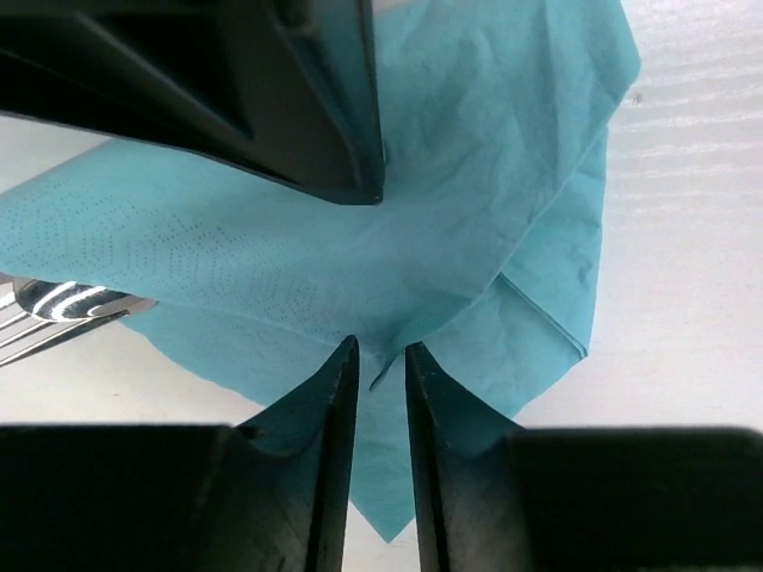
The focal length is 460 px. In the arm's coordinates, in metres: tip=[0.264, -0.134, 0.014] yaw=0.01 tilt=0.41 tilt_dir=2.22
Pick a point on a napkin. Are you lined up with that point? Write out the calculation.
Napkin: at (472, 262)
Spot straight below the gripper: (376, 346)
Offset right in the image ≈ 0.028 m
Offset up in the image ≈ 0.035 m
Image right, in the arm's axes = (cos(yaw), sin(yaw)) = (cos(0.01), sin(0.01)) = (1.000, 0.010)
Image up, in the arm's axes = (-sin(yaw), cos(yaw)) = (-0.010, 1.000)
Move = offset right × image right + offset up × image up = 0.028 × (1.000, 0.010) + 0.035 × (-0.010, 1.000) = (0.028, 0.035) m
Goal = tip + move = (0.264, -0.134) + (0.028, 0.035) = (0.292, -0.099) m
Distance to move = √(0.028² + 0.035²) = 0.045 m
Lined up (within 0.02 m)? 0.045 ≥ 0.02, so no
